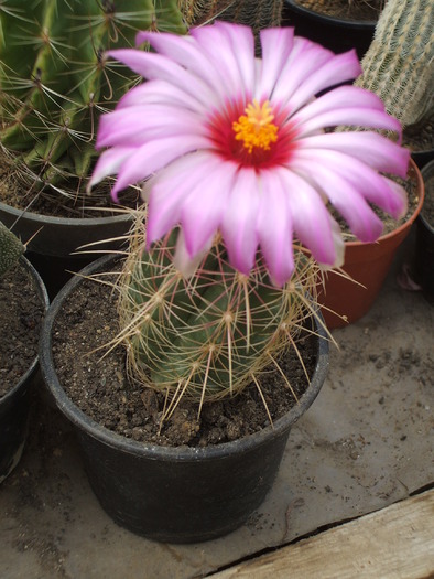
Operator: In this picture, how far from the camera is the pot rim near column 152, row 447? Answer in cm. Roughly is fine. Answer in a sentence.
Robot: The pot rim near column 152, row 447 is at a depth of 38 cm.
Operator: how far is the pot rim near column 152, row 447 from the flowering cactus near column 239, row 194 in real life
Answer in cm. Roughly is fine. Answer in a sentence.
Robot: The flowering cactus near column 239, row 194 and the pot rim near column 152, row 447 sit about 12 cm from each other.
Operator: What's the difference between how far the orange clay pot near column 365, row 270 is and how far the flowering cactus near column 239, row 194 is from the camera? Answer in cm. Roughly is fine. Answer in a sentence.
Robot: Seen from the camera, the orange clay pot near column 365, row 270 lies further off than the flowering cactus near column 239, row 194 by about 21 cm.
